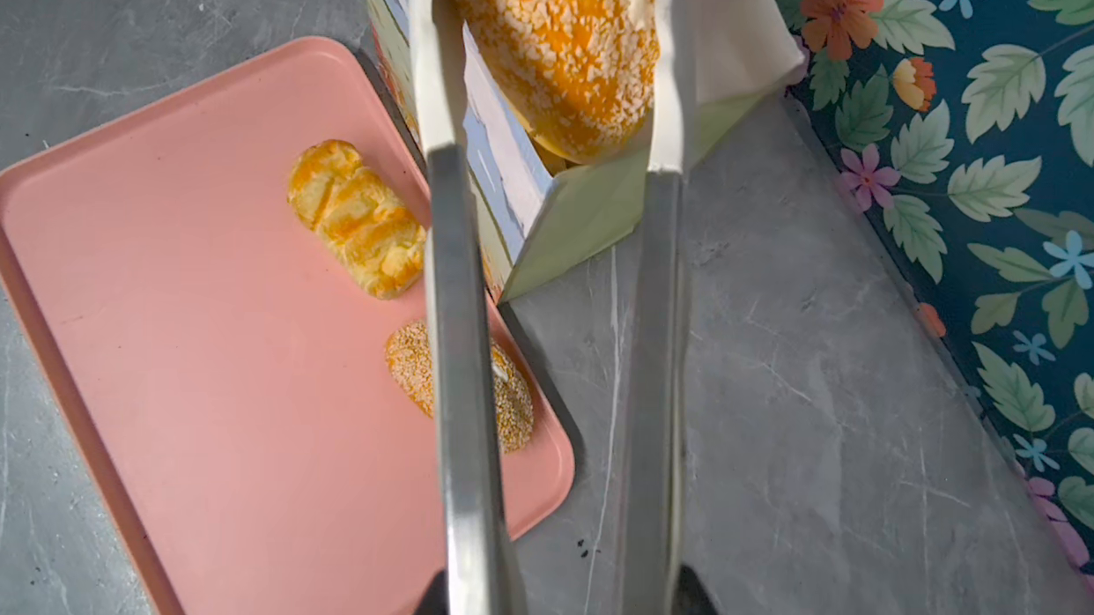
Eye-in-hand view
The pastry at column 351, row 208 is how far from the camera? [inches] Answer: approximately 15.9 inches
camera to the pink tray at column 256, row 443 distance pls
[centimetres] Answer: approximately 40.4 centimetres
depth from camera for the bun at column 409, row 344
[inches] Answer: approximately 15.8 inches
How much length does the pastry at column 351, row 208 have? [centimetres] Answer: approximately 11.2 centimetres
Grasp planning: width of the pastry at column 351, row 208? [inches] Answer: approximately 2.2 inches
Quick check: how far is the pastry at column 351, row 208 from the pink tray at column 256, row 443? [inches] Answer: approximately 6.4 inches
